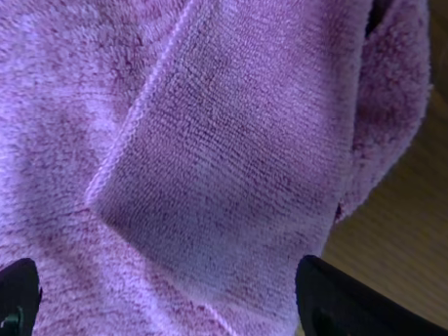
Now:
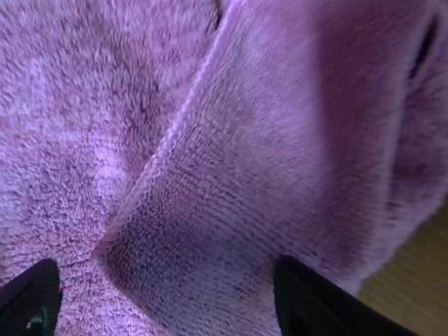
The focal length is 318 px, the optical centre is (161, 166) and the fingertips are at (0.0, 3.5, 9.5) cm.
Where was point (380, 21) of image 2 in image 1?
out of view
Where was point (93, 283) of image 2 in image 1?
[89, 232]
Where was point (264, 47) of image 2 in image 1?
[239, 0]
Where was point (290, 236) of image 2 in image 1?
[264, 173]
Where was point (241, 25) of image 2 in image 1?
out of view
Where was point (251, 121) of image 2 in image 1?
[228, 70]
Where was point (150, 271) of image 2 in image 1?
[137, 206]
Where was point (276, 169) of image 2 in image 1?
[252, 113]
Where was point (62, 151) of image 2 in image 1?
[56, 106]
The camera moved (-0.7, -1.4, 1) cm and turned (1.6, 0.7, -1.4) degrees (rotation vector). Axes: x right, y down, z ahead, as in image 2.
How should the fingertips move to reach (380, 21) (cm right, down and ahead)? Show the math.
Match in image 1: out of view, so can't triangulate
Estimated depth ≈ 10.8 cm
Right of the camera = (x - centre x) * depth / focal length = (380 - 161) * 10.8 / 318 = 7.4 cm
Down from the camera = (y - centre y) * depth / focal length = (21 - 166) * 10.8 / 318 = -4.9 cm
Offset = (right, down, depth) - fingertips = (7.4, -4.9, 10.8) - (0.0, 3.5, 9.5) = (7.4, -8.4, 1.3) cm
Between the fingers? no
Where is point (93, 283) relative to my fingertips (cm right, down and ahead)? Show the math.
Match in image 1: (89, 232)
Lens distortion: small
Without the rotation = (89, 232) rotated by (-1.6, -0.7, 1.4) degrees = (83, 240)
Parallax in y = 240 - 283 = -43 px
Pixels from centre = 240 - 166 = 74 px
Depth = (focal length * move down - pixels from centre * move ahead) / parallax = (318 * (-1.4) - 74 * 1) / (-43) = (-445.2 - 74) / (-43) = -519.2 / (-43) = 12.1 cm
Right of the camera = (x - centre x) * depth / focal length = (93 - 161) * 12.1 / 318 = -2.6 cm
Down from the camera = (y - centre y) * depth / focal length = (283 - 166) * 12.1 / 318 = 4.5 cm
Offset = (right, down, depth) - fingertips = (-2.6, 4.5, 12.1) - (0.0, 3.5, 9.5) = (-2.6, 1.0, 2.6) cm
Between the fingers? no
